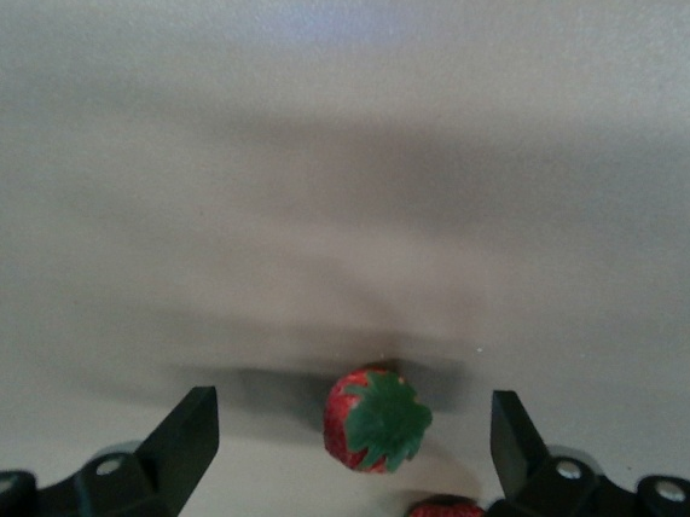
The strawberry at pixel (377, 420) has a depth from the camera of 14 centimetres.
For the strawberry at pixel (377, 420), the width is 3 centimetres.
